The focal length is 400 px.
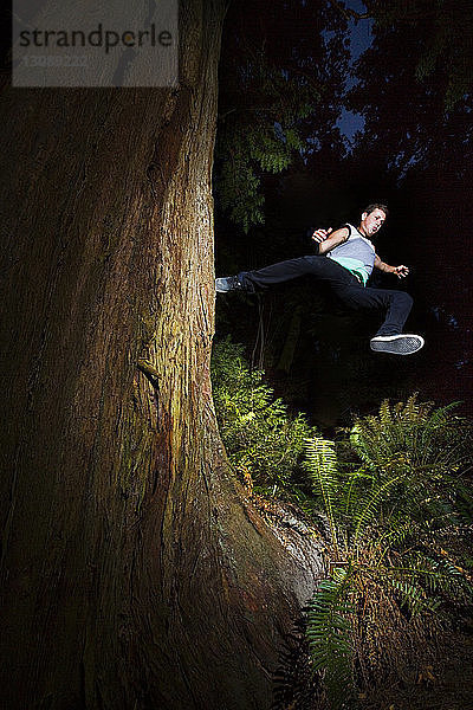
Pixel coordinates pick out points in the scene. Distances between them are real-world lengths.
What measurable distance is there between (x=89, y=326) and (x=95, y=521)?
2.30ft

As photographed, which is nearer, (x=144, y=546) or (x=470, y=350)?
(x=144, y=546)

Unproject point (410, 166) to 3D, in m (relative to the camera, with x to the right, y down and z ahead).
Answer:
(4.74, -5.12, 10.86)

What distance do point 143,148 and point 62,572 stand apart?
1651mm

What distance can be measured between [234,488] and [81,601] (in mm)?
1103

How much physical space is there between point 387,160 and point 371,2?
701cm

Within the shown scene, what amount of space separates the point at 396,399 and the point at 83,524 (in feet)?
36.1

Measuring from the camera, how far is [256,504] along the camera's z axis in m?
2.97

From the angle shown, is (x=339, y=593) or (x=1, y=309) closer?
(x=1, y=309)

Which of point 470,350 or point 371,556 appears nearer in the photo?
point 371,556

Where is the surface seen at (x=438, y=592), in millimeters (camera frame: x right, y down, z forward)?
(1457, 1713, 2889)

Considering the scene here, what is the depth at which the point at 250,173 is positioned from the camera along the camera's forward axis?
6.12 m

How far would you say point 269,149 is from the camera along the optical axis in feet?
19.1

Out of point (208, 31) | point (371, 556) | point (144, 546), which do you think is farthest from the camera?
point (371, 556)

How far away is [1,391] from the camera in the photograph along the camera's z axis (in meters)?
1.28

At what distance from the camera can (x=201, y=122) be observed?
2191mm

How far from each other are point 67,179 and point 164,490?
4.30ft

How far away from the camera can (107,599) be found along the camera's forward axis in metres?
1.45

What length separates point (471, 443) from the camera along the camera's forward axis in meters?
4.45

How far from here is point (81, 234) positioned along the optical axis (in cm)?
150

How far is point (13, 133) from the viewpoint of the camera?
1.51 meters

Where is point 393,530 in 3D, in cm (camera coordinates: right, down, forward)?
(115, 129, 293)

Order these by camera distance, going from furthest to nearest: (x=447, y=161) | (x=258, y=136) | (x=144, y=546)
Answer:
1. (x=447, y=161)
2. (x=258, y=136)
3. (x=144, y=546)
